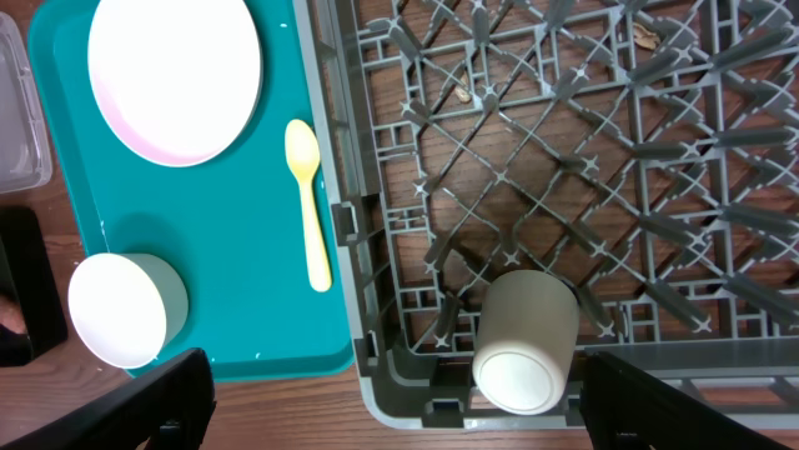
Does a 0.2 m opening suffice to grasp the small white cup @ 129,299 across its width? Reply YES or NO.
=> YES.
